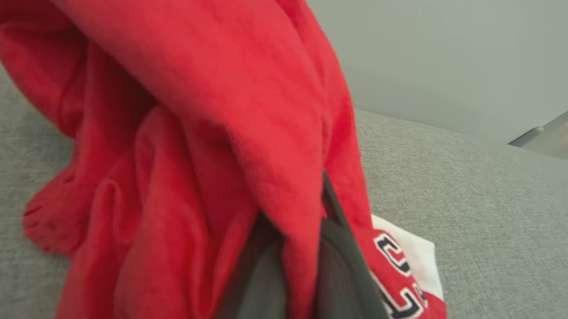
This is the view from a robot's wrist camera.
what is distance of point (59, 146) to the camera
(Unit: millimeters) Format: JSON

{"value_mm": 133}

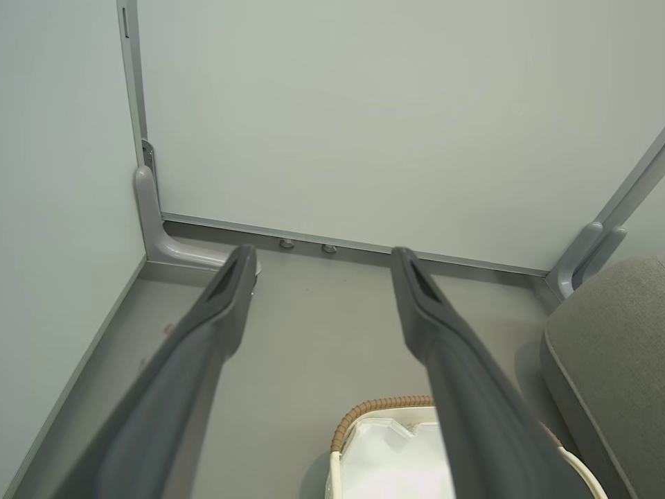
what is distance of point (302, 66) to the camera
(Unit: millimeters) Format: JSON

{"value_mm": 536}

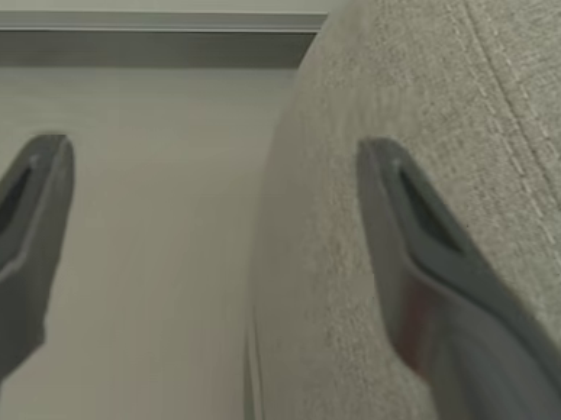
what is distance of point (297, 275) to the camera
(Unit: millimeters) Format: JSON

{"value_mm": 251}

